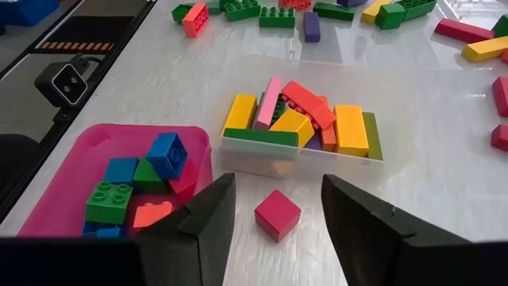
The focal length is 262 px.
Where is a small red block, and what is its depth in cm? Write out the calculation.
Pixel: (277, 214)
Edge pixels: (262, 201), (290, 229)
Span in the image = sqrt((290 - 262)^2 + (229 - 201)^2) = 40 px
Real span: about 3.4 cm
Depth = focal length * real span / span in the image = 262 * 3.4 / 40 = 22.3 cm
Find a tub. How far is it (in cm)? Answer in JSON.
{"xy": [301, 154], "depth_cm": 23.4}
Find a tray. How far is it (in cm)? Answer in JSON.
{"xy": [55, 201], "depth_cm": 21.5}
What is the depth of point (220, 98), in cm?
29.8
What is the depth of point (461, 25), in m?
0.414
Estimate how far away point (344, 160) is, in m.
0.228
